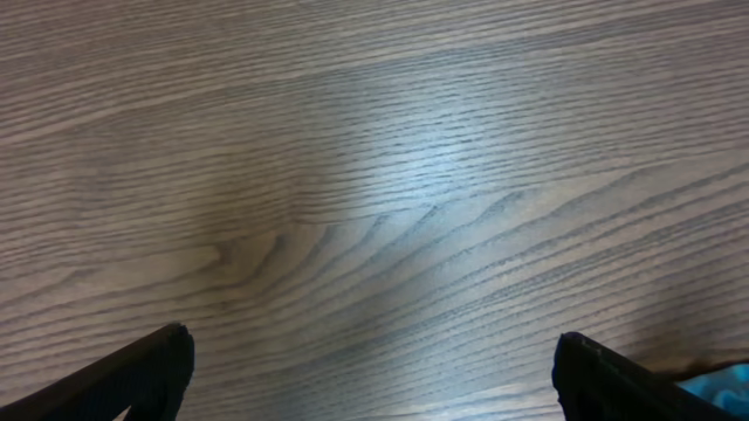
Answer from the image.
### State the up/down offset of the blue cloth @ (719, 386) from the gripper's pointing line in the gripper frame.
down: 12.7 centimetres

### The blue cloth: still ahead of the fingertips after they advance 20 centimetres in the direction they face? Answer yes or no.
no

### For alignment with the blue cloth, what lateral step should the arm take?
right: 21.3 centimetres

